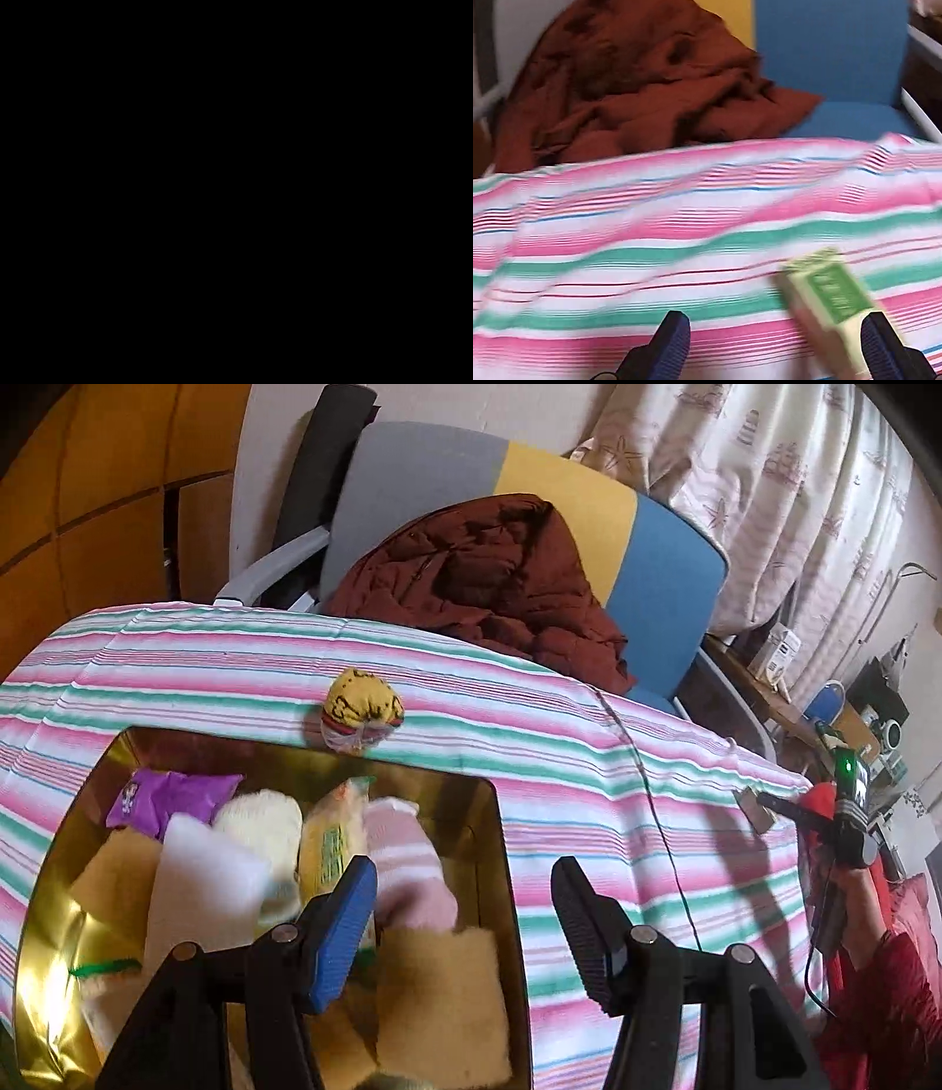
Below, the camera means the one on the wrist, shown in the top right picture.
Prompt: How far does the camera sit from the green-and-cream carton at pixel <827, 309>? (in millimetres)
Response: ~136mm

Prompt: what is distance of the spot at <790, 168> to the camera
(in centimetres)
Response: ~25.4cm

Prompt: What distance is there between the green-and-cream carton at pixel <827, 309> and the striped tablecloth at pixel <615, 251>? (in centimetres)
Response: ~14.3cm

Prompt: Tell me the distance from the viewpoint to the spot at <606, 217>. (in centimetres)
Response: ~24.6cm

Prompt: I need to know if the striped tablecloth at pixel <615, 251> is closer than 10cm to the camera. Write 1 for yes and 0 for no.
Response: 0

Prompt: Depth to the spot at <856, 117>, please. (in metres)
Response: ~0.653m

